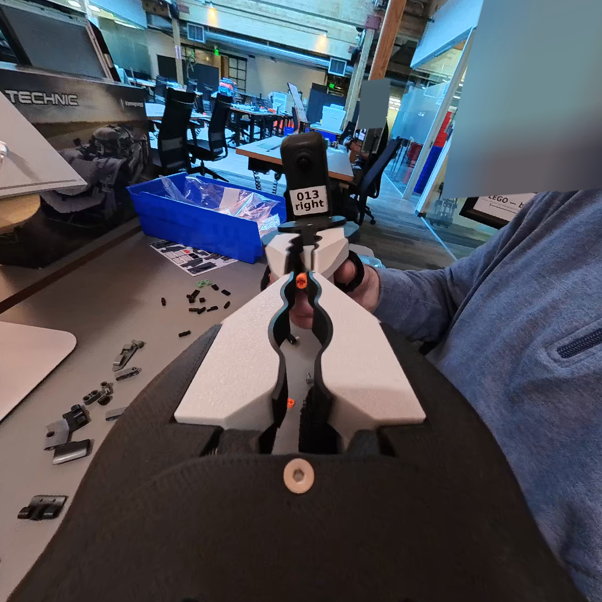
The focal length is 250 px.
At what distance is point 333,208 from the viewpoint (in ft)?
6.567

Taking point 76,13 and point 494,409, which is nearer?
point 494,409

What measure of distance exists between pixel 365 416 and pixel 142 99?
2.620 ft

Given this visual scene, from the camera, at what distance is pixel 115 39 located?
4.671 m

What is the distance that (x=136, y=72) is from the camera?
190.24 inches

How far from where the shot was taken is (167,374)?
0.075 m

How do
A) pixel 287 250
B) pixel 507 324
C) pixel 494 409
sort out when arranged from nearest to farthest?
1. pixel 287 250
2. pixel 494 409
3. pixel 507 324

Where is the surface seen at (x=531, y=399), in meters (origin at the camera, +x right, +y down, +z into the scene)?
(0.181, 0.078, 0.199)

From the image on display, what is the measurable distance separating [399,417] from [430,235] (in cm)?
391.9

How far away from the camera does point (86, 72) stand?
24.30 inches

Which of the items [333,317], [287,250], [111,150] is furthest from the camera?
[111,150]

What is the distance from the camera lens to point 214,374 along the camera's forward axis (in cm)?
7.5

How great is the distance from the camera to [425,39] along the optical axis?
499.0 centimetres

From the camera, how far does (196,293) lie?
443 millimetres

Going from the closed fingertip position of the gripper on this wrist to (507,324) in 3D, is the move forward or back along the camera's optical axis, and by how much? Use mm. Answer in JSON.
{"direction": "forward", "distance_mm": 96}

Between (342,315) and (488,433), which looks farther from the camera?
(342,315)

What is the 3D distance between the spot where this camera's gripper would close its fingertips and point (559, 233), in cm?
25.9

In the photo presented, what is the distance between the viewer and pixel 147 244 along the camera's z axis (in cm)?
54.4

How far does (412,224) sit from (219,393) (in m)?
4.192

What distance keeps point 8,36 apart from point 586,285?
95.2 cm

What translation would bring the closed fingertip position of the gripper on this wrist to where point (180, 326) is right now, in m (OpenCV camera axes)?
(-0.182, 0.054, 0.228)

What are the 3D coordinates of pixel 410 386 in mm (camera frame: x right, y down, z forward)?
(31, 24, 71)

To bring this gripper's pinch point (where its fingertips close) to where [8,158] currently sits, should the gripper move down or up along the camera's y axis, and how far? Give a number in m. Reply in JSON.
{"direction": "up", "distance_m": 0.129}

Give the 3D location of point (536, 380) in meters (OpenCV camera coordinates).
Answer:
(0.186, 0.063, 0.199)

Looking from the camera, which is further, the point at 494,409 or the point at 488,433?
the point at 494,409

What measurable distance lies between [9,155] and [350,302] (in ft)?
1.261

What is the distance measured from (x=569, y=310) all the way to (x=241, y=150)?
69.50 inches
